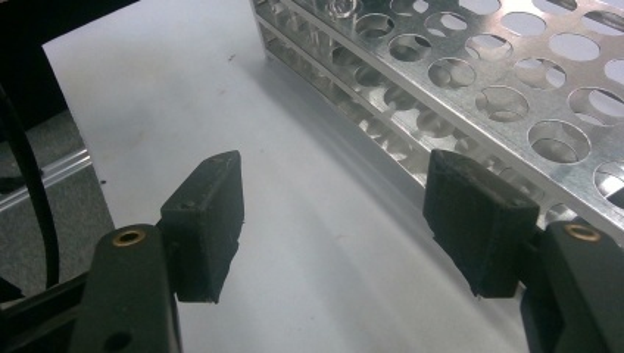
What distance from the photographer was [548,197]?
0.11 m

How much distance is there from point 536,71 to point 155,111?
0.778 ft

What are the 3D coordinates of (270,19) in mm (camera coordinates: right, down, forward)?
(-28, -107, 216)

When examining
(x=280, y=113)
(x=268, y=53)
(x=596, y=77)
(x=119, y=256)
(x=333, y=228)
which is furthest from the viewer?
(x=268, y=53)

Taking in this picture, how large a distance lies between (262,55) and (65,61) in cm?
18.5

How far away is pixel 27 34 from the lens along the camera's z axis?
35.32 inches

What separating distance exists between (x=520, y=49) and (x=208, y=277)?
0.483 feet

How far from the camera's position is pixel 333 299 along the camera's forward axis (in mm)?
157

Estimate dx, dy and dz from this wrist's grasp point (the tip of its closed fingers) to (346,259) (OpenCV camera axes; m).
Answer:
(0.010, 0.035, 0.055)

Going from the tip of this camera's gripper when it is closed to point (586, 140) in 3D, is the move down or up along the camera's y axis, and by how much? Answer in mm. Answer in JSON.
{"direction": "up", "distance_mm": 21}

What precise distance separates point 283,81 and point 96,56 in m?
0.18

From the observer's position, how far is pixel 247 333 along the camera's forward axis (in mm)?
153

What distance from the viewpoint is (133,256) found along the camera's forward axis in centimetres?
6.4

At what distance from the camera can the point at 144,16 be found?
1.016ft

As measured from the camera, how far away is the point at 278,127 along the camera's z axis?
21.9 cm

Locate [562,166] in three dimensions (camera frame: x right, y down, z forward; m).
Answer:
(0.082, -0.003, 0.103)

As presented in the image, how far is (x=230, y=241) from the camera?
0.09 m

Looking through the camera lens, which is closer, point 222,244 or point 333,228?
point 222,244

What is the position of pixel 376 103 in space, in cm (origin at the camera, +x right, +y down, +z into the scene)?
(3.4, -3.9, 16.7)

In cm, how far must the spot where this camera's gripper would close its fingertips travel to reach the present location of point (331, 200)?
7.4

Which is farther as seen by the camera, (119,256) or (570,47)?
(570,47)

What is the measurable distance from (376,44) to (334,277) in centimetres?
11.4

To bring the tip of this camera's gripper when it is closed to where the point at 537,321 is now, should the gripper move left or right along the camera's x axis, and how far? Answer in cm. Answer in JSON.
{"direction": "right", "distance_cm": 4.0}

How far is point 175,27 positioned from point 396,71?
246 millimetres

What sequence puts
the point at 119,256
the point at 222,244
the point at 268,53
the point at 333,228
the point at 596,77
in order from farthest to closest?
the point at 268,53, the point at 333,228, the point at 596,77, the point at 222,244, the point at 119,256

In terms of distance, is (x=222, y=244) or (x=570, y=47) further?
(x=570, y=47)

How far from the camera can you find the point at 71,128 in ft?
3.83
